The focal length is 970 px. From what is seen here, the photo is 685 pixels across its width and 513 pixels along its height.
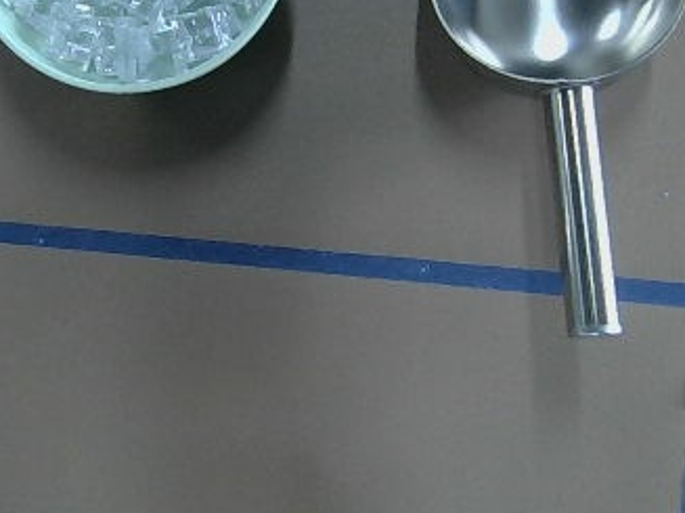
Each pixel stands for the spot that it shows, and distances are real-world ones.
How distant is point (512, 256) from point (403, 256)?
4.5cm

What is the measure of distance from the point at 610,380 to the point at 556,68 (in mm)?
132

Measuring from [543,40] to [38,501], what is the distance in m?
0.29

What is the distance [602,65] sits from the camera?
37.8cm

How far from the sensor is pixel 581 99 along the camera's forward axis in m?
0.37

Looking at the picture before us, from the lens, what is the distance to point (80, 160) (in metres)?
0.42

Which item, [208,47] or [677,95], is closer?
[208,47]

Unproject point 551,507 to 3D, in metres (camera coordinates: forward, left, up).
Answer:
(0.416, -0.087, -0.105)

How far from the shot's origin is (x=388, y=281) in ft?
1.38

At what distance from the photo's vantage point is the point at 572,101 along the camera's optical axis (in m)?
0.37

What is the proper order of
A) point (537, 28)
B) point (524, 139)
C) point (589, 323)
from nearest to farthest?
1. point (589, 323)
2. point (537, 28)
3. point (524, 139)

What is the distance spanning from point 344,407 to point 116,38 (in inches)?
7.16

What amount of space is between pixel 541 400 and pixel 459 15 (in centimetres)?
16.3

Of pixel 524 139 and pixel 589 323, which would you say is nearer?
pixel 589 323

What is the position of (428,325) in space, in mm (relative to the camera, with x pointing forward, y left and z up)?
(418, -36, -29)

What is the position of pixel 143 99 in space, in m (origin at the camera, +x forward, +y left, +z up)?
(0.424, 0.088, 0.070)

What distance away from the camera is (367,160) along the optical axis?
1.378 feet

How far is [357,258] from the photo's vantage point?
420 millimetres

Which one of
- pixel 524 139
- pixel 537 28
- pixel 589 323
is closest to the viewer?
pixel 589 323

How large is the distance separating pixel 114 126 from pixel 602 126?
210 mm

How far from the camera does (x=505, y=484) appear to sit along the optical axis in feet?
1.37

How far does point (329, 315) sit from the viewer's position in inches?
16.52
